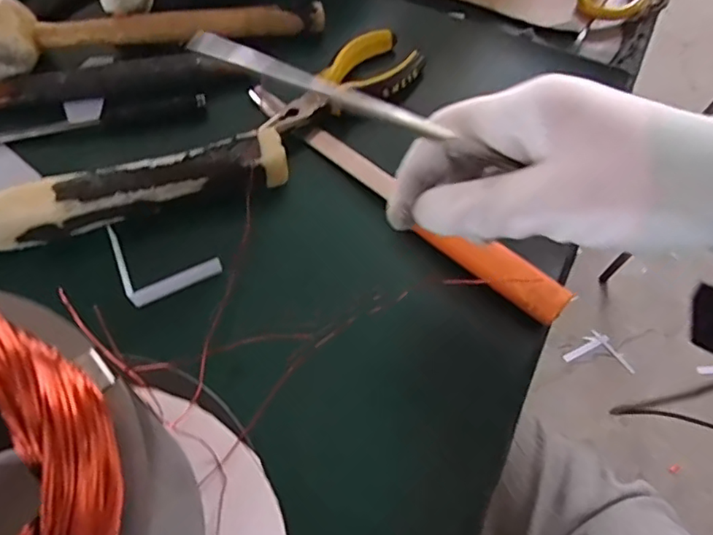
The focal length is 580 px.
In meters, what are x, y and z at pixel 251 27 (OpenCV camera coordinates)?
(-0.084, -0.191, 0.456)

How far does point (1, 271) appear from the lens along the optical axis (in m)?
0.353

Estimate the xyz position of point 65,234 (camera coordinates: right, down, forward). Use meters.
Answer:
(-0.187, -0.021, 0.362)

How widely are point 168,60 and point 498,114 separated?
0.296m

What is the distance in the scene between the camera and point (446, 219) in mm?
235

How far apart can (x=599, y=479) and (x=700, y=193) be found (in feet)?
1.213

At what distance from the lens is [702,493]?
1.070 metres

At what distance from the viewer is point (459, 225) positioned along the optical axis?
0.770 ft

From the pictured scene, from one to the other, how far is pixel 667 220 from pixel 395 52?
0.340 m

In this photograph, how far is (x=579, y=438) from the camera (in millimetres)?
1098

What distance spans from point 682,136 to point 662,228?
35 mm

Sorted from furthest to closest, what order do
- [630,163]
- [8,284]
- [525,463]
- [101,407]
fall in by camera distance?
[525,463]
[8,284]
[630,163]
[101,407]

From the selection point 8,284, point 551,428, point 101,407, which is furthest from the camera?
point 551,428

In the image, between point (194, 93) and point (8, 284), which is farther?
point (194, 93)

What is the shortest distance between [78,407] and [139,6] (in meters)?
0.402

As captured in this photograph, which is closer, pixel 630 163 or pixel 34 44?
pixel 630 163

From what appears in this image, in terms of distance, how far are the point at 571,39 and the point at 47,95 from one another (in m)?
0.420

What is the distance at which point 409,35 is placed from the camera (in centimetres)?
49.1

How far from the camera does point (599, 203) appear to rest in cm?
20.7

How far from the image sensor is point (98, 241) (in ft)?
1.192

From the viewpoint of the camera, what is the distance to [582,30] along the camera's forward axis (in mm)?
497

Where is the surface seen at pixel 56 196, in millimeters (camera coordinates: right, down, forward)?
(-185, -44, 347)

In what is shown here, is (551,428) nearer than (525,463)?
No
